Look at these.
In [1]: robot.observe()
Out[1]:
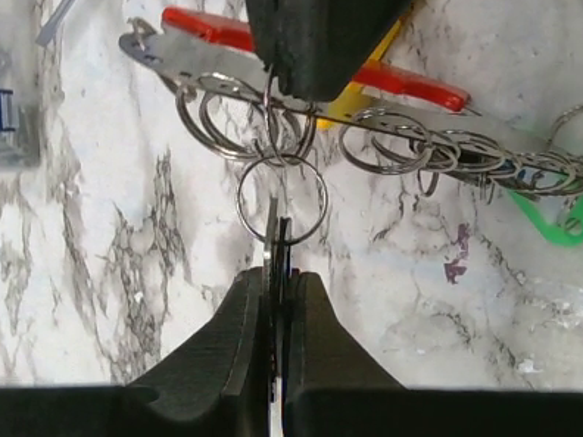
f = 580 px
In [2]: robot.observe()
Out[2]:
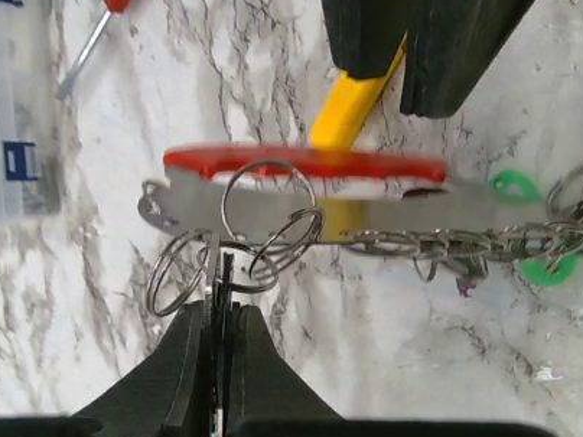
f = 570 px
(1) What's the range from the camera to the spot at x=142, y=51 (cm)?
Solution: 34.5
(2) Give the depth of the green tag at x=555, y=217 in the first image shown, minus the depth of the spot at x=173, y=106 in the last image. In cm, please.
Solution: -12.6
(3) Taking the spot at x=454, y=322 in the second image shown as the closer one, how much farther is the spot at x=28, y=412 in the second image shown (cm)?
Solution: 20.1
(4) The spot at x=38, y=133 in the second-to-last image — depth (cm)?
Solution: 39.3
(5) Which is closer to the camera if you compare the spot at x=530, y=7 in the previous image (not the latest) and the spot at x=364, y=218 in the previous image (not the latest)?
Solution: spot at x=530, y=7 in the previous image (not the latest)
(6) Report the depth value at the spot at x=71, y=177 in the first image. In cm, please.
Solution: 37.7
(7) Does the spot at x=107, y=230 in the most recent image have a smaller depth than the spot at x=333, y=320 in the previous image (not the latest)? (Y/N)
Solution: N
